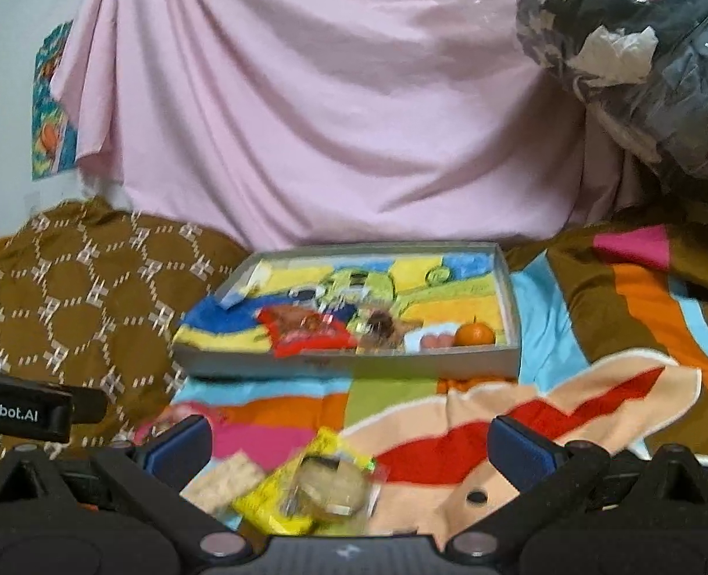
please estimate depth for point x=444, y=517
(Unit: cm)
26.6 centimetres
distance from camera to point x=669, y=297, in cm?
36.3 centimetres
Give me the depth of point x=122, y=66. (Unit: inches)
24.8 inches
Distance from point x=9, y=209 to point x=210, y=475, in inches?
39.5 inches
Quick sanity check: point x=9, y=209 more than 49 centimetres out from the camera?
yes
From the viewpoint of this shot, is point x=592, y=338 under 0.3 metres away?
no
